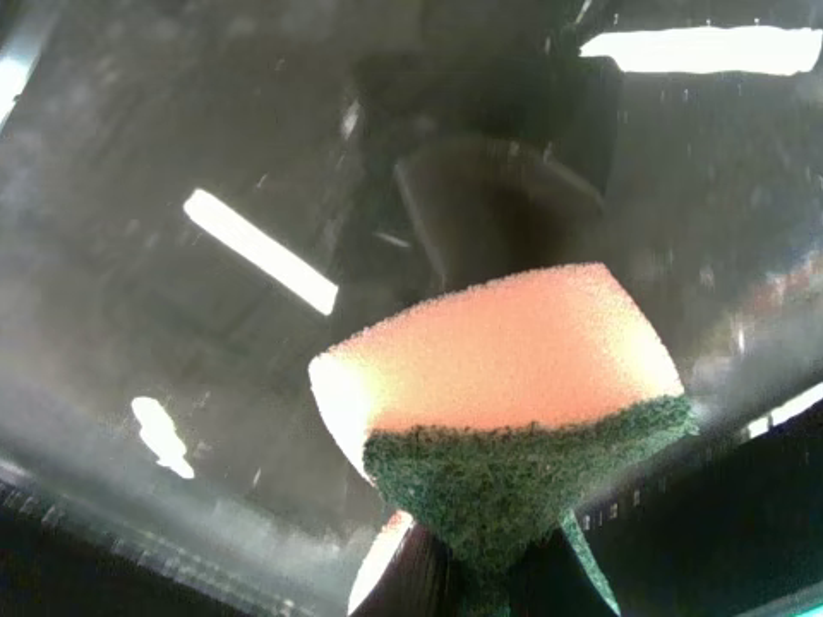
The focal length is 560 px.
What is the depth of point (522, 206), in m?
0.11
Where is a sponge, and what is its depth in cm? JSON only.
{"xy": [501, 395], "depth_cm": 7.0}
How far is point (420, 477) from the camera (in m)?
0.07
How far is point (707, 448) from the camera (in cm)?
14.6
